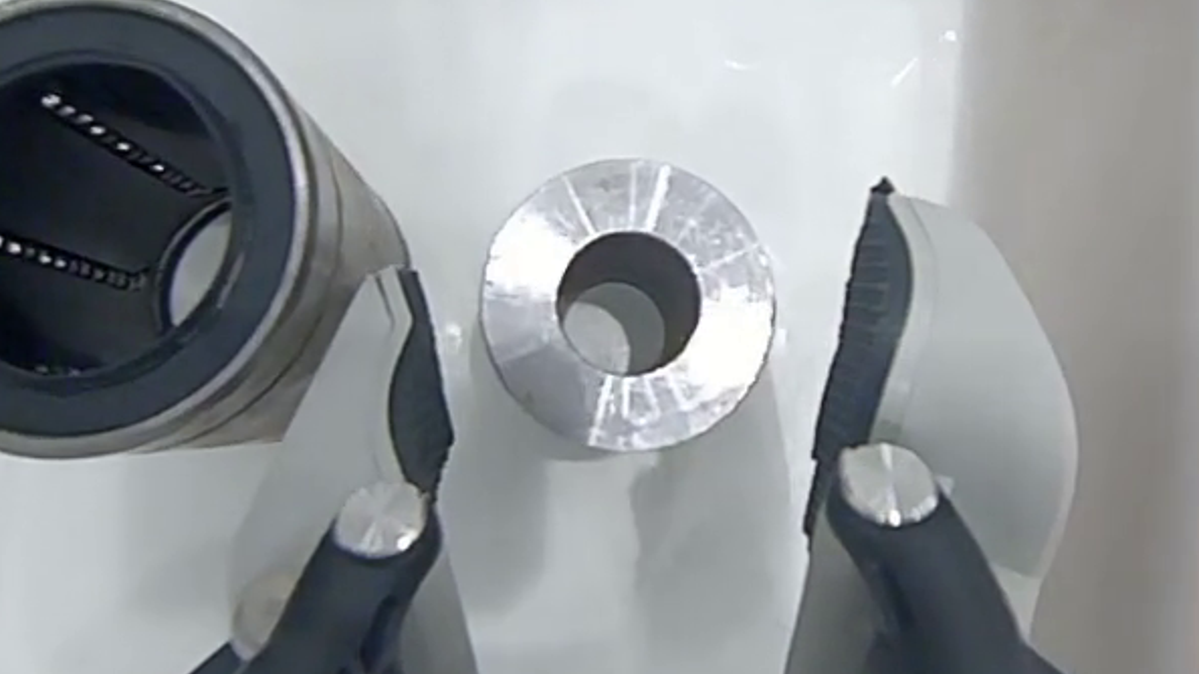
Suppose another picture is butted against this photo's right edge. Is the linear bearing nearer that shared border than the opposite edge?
no

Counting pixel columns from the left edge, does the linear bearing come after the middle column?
no

